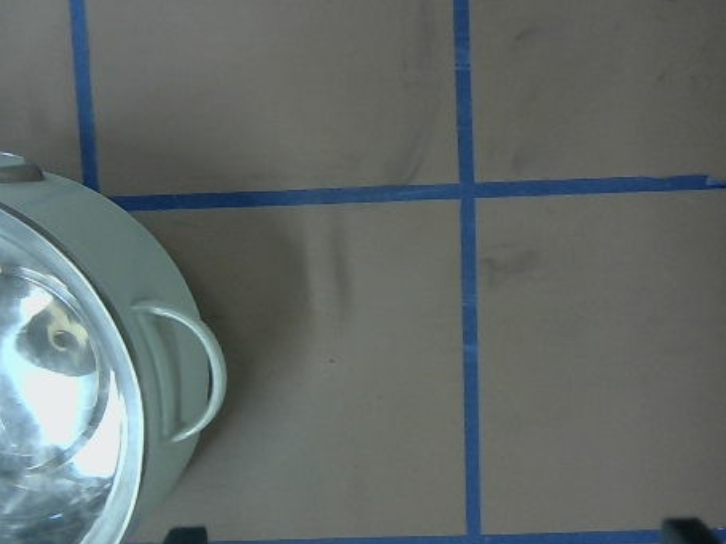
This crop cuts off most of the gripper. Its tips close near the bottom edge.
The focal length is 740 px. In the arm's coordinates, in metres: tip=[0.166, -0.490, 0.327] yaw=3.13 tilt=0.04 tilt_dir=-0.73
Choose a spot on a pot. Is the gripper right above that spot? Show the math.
Pot: pixel (39, 388)
Spot straight below the gripper: (408, 319)
Error right in the picture ~ -0.221 m
Error up in the picture ~ -0.030 m
Picture right, in the arm's axes = (cos(yaw), sin(yaw)) = (cos(3.13), sin(3.13)) = (-1.000, 0.012)
Picture up, in the arm's axes = (-sin(yaw), cos(yaw)) = (-0.012, -1.000)
Move = error right * picture right + error up * picture up = -0.221 * (-1.000, 0.012) + (-0.030) * (-0.012, -1.000) = (0.221, 0.027) m
Goal = tip + move = (0.166, -0.490) + (0.221, 0.027) = (0.387, -0.463) m
Length of the move = sqrt(0.221**2 + 0.027**2) = 0.223 m
Lined up (within 0.02 m)? 0.223 >= 0.02, so no
